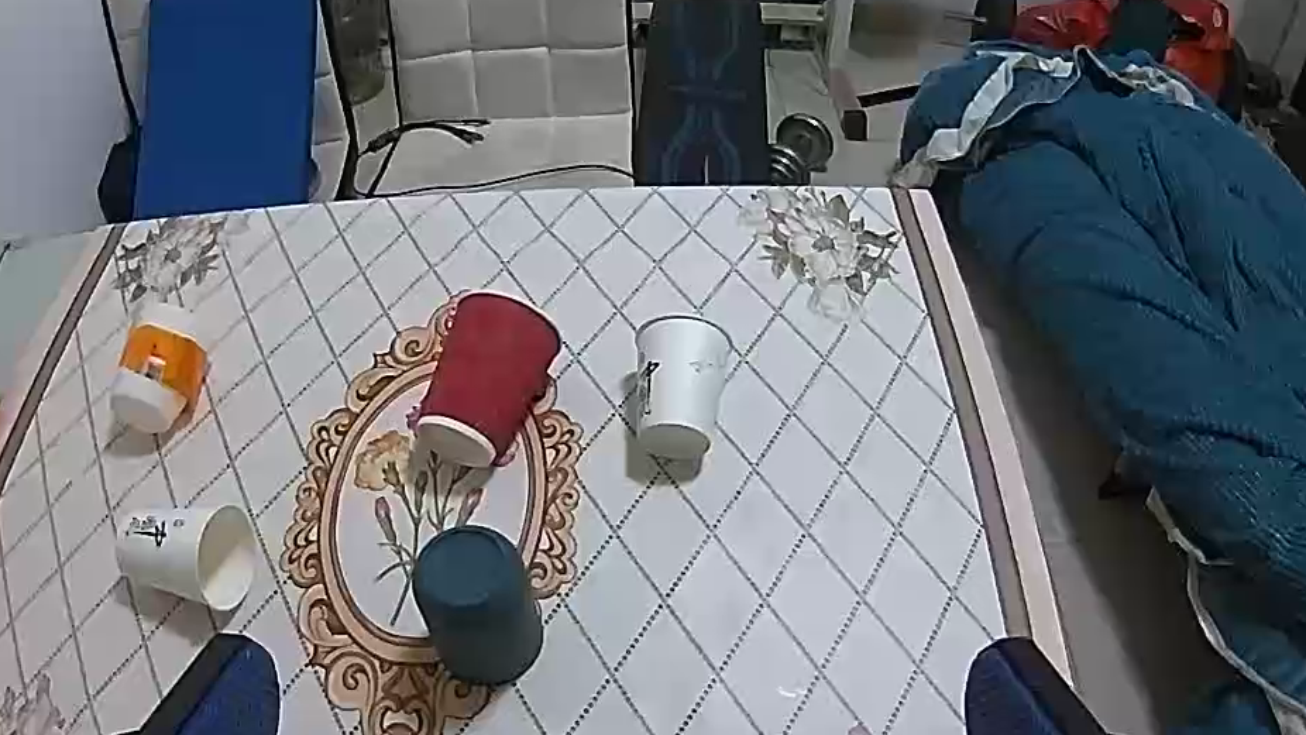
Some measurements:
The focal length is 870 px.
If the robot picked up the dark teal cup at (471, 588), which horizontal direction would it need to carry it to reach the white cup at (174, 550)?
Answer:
left
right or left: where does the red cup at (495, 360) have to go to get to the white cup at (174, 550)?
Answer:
left
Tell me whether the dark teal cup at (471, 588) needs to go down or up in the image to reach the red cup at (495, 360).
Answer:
up
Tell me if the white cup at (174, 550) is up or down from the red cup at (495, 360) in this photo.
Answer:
down
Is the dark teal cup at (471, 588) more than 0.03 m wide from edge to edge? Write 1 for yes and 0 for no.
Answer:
1
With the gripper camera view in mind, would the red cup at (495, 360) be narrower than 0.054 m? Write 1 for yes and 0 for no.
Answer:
0
